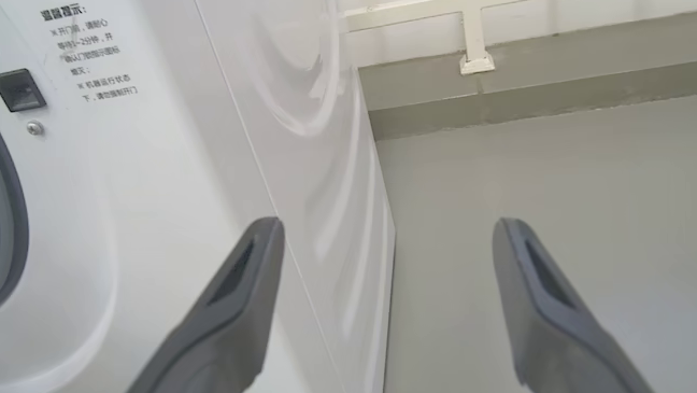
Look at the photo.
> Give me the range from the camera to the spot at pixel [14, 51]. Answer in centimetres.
~26.8 centimetres
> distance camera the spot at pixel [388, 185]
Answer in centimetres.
~95.9 centimetres
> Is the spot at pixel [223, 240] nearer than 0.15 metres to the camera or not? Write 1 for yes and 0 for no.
0
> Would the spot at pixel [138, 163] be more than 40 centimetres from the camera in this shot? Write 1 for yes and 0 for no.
0
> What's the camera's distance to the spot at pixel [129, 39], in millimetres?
~237 millimetres
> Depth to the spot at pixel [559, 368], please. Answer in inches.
~3.0 inches
